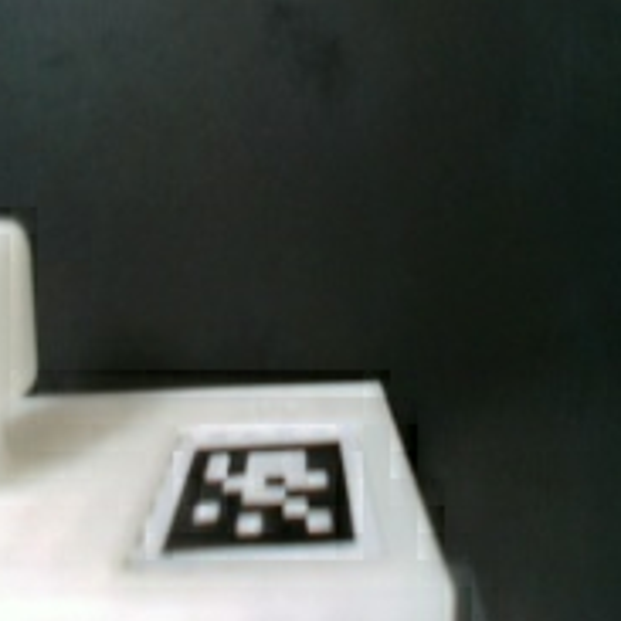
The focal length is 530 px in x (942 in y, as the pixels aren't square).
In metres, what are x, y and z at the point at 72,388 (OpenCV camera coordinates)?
(-0.042, 0.008, 0.096)

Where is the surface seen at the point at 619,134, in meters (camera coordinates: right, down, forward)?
(0.054, -0.017, 0.094)

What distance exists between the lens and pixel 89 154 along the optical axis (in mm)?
93

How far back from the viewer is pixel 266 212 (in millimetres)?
94

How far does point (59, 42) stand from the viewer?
0.298 ft

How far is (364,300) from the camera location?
0.313ft

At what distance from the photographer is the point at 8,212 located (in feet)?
0.305

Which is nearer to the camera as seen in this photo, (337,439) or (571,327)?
(337,439)

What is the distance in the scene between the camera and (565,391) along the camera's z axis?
0.098m

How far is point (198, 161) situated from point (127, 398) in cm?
2.6

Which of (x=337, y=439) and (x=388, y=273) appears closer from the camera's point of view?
(x=337, y=439)

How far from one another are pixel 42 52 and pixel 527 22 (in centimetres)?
8.2

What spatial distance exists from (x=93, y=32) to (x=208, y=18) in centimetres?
1.9

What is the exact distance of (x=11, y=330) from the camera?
69 millimetres

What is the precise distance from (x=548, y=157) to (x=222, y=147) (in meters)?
0.057

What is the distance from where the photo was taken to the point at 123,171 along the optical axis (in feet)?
0.305

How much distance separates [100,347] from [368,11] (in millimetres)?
57

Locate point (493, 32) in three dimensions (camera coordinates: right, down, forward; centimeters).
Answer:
(3.1, -2.7, 9.2)

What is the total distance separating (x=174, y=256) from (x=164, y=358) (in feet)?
0.034

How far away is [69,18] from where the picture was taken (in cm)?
9.1
